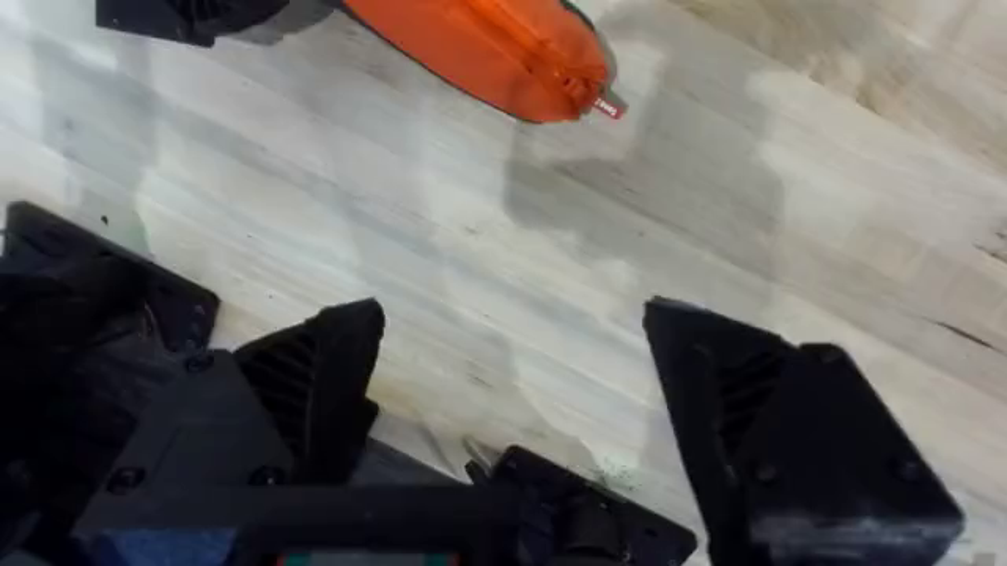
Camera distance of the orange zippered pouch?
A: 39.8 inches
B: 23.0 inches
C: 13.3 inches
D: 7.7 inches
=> C
